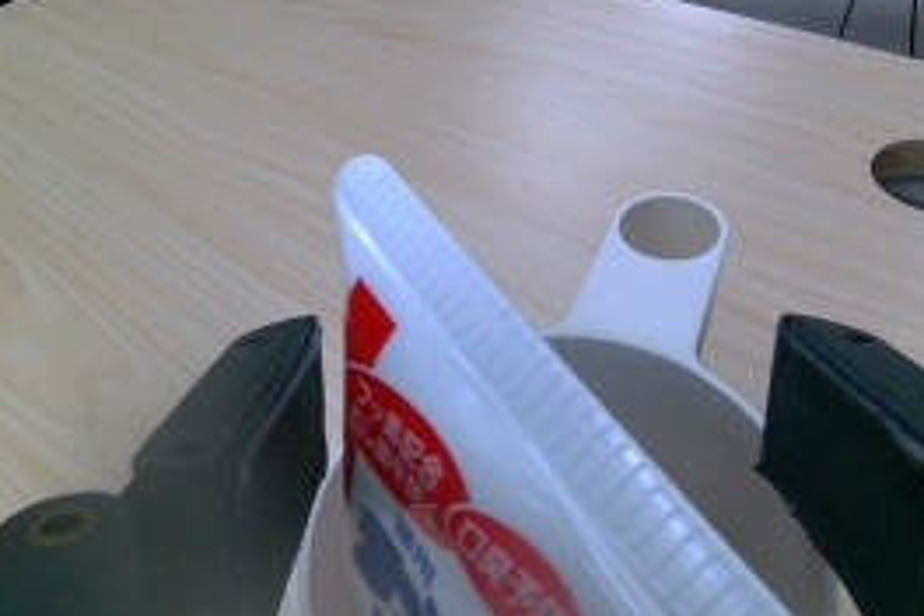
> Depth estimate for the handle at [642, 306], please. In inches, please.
5.5 in.
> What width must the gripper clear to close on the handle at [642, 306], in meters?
0.022 m.
